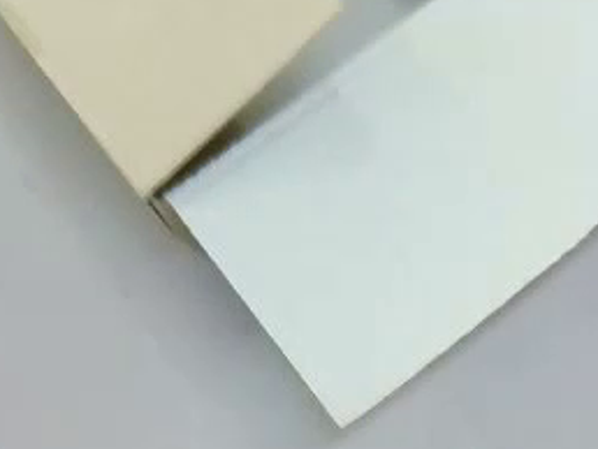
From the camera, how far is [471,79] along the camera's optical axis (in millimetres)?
386

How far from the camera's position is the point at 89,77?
0.383m

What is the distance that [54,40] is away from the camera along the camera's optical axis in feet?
1.278

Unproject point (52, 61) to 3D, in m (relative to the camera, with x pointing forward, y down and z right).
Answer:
(0.389, -0.080, -0.117)

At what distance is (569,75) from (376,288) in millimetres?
138

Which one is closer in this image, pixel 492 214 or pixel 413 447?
pixel 492 214

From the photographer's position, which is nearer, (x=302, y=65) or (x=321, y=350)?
(x=321, y=350)

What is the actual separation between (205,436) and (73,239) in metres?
0.138

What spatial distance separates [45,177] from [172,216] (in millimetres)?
104

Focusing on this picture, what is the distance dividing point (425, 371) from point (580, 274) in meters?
0.106

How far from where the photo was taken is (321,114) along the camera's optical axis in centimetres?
38.4

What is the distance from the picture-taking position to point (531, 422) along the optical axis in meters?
0.446

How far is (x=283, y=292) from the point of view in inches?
14.45

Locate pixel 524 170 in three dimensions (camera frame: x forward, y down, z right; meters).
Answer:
(0.375, -0.025, 0.103)

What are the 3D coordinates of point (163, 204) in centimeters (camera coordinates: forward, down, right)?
(42.1, -1.0, -6.8)

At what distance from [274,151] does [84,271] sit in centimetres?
15.8

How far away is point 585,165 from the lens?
0.374m

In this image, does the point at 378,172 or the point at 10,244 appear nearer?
the point at 378,172

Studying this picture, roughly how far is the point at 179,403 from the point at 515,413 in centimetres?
18.7

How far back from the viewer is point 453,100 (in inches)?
15.11

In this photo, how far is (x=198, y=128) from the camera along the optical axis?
14.40 inches
